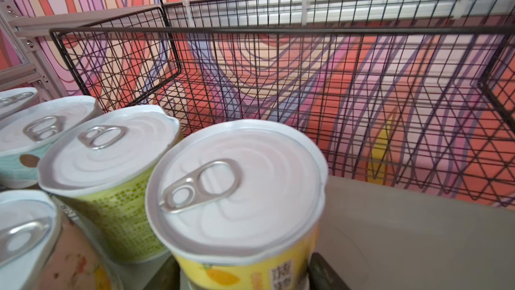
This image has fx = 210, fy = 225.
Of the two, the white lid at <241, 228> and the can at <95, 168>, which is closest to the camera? Looks like the white lid.
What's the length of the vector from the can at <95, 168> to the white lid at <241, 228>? My estimate is 8.4 centimeters.
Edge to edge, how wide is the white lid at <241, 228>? Roughly 7.0 centimeters.
